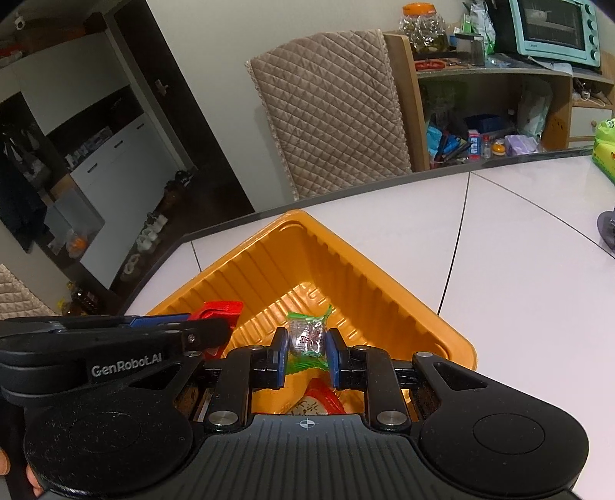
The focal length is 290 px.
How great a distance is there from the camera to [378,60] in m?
0.69

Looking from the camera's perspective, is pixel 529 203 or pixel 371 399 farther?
pixel 529 203

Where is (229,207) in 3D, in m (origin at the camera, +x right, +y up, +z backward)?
(-0.575, 0.425, -2.020)

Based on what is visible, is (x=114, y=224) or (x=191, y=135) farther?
(x=191, y=135)

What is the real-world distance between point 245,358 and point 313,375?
0.16 m

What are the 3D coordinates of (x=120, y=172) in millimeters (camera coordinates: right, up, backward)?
(-1561, 770, -1925)

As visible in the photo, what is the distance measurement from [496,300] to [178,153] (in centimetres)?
311.3

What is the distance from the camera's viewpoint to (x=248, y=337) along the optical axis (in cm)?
27.7

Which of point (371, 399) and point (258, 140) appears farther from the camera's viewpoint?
point (258, 140)

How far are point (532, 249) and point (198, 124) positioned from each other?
294.5 centimetres

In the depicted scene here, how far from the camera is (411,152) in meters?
0.88

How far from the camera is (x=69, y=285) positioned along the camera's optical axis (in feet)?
5.15

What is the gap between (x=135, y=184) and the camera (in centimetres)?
209.1

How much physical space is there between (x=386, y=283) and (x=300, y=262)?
11.6 cm

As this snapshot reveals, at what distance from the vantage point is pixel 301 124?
852 millimetres

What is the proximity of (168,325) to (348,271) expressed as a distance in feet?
0.45

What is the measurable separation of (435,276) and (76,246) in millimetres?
2198

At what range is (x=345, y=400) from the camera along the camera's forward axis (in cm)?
20.4

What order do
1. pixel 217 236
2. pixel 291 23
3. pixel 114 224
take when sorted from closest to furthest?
pixel 217 236, pixel 291 23, pixel 114 224

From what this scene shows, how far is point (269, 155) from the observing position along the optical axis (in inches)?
47.70

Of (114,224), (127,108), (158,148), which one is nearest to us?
(114,224)

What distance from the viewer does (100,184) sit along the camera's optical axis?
1.71 m

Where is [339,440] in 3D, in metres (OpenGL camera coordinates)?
(0.006, -0.036, -0.050)
